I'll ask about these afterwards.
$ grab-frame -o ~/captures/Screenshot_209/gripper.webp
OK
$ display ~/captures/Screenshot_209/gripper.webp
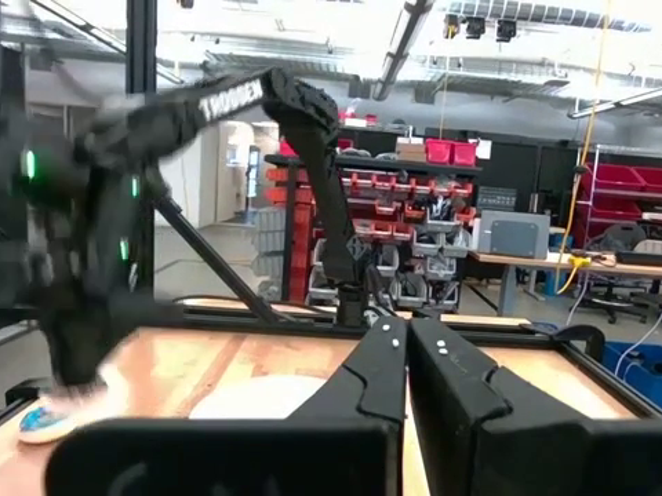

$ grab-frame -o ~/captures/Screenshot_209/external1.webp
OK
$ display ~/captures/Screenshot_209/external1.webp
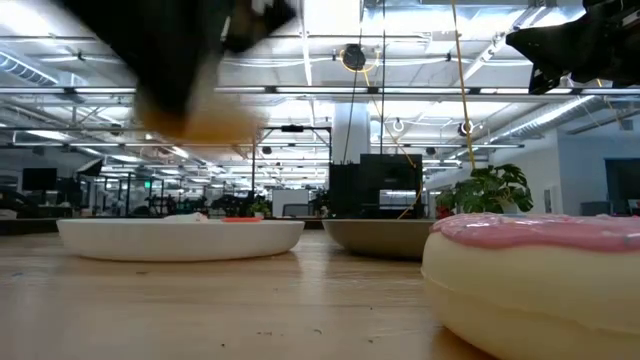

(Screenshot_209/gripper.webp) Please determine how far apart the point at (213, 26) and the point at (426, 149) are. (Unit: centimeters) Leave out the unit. 306
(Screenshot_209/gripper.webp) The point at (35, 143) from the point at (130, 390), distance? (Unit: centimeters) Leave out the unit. 31
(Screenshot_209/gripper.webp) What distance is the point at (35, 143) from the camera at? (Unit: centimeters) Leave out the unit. 36
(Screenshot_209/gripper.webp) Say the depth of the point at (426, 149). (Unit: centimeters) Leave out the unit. 232
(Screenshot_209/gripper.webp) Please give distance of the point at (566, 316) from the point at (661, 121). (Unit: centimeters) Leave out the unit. 307
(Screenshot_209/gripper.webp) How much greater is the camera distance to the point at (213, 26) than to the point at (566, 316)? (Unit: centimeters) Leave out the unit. 129
